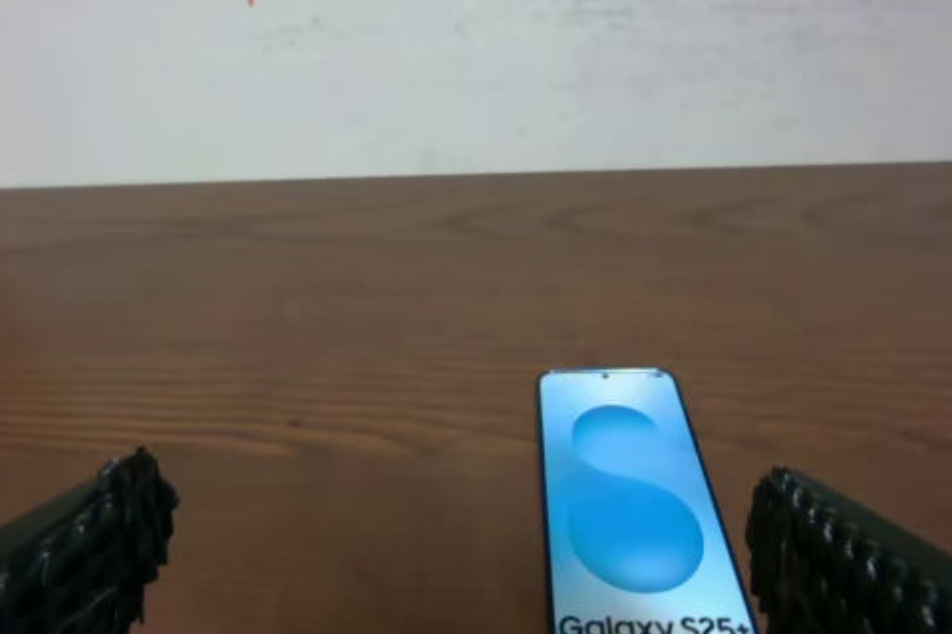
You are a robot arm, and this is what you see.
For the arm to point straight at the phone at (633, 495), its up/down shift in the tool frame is 137 mm down.
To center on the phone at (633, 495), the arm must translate right.
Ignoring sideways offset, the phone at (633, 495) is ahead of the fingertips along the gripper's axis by 140 mm.
